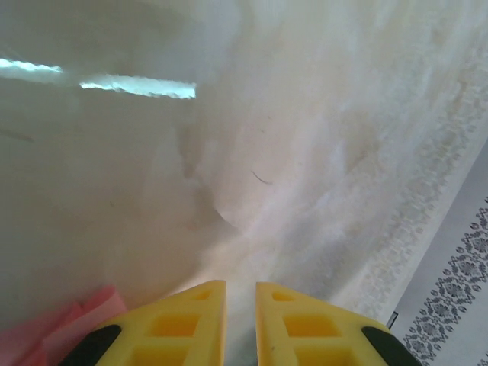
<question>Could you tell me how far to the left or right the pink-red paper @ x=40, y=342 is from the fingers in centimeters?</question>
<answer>4.6 centimeters to the left.</answer>
